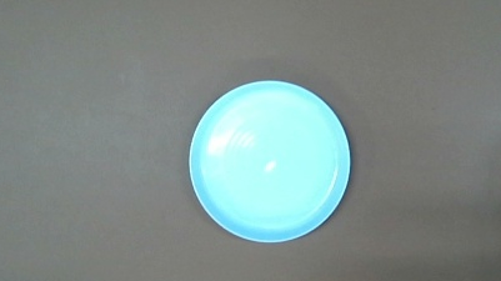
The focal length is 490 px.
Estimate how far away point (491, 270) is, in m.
0.58
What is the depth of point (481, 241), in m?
0.58
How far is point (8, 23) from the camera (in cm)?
56.8
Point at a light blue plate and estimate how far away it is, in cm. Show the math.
Position in the image: (270, 161)
Edge pixels: (190, 161), (350, 161)
Apparent span = 350 - 190 = 160 px
Real span ≈ 18.5 cm
Depth = focal length · real span / apparent span = 490 · 18.5 / 160 = 56.7 cm
